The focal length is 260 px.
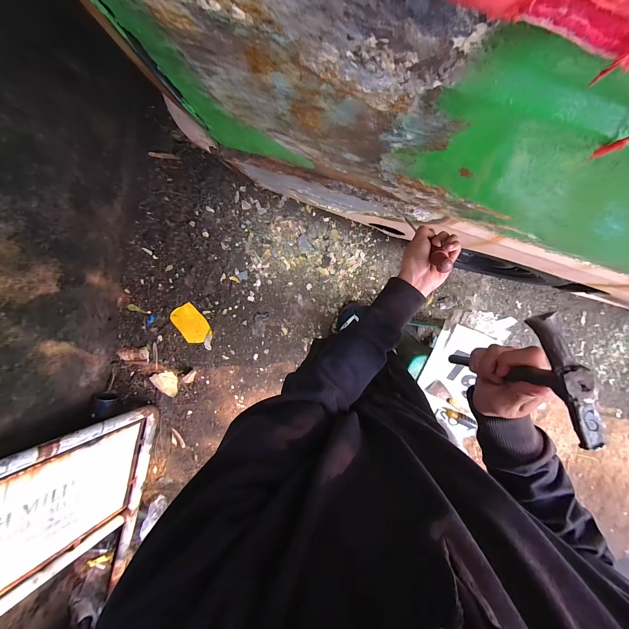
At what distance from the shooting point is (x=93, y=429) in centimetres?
107.7

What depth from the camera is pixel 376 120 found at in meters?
0.247

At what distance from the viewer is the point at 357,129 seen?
27.2 cm

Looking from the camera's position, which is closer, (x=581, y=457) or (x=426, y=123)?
(x=426, y=123)

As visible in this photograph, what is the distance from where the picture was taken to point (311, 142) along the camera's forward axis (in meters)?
0.332

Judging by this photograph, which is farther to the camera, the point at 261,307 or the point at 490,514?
the point at 261,307

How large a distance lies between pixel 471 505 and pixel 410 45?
0.366 metres

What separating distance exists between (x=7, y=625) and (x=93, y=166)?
6.589 feet

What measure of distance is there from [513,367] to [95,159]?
1.479 m

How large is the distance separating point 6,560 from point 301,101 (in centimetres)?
169.5

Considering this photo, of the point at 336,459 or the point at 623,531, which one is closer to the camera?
the point at 336,459

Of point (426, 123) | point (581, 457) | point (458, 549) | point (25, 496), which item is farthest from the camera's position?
point (581, 457)

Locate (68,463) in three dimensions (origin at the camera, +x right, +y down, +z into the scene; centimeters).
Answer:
(-97.3, 58.8, 104.7)

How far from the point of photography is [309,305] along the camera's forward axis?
1.291m

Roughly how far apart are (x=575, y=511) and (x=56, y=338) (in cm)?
154.5

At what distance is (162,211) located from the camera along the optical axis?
1.317 m

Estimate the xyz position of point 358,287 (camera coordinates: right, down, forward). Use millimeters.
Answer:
(212, -131, 1277)

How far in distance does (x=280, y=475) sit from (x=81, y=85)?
57.09 inches

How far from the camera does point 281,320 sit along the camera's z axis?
1.306 m

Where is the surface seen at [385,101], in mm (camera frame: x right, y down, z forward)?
(59, -177, 219)

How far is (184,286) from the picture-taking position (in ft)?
4.310

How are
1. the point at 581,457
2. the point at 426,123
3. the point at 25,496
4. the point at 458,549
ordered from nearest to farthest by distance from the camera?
the point at 458,549
the point at 426,123
the point at 25,496
the point at 581,457

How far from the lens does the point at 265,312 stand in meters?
1.308
